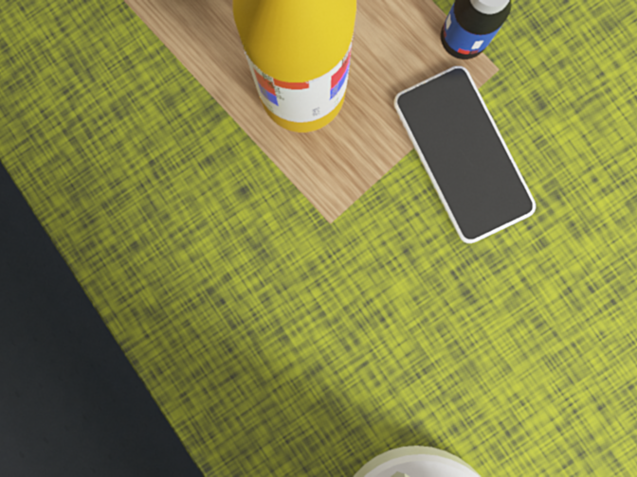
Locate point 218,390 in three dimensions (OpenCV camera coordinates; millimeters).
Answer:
(-87, 133, 574)

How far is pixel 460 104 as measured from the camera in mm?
580

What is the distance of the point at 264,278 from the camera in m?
0.580

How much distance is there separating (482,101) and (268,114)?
0.186 meters

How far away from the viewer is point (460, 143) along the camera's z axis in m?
0.578

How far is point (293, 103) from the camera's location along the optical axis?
1.609 ft

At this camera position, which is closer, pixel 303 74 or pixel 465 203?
pixel 303 74

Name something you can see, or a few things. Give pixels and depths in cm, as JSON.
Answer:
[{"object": "phone", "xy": [464, 154], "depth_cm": 57.7}]

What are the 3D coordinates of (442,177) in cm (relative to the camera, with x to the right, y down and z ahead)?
(10.6, -5.3, 57.6)

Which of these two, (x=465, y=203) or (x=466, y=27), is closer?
(x=466, y=27)

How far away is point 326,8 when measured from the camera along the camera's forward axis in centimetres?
37.3

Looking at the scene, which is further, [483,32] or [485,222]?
[485,222]

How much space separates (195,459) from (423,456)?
0.194m

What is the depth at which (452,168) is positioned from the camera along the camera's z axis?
57.7cm

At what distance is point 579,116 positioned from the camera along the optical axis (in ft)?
1.929

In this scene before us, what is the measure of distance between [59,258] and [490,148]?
0.777 metres

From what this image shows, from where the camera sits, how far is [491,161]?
1.893 feet

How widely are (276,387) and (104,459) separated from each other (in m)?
0.345
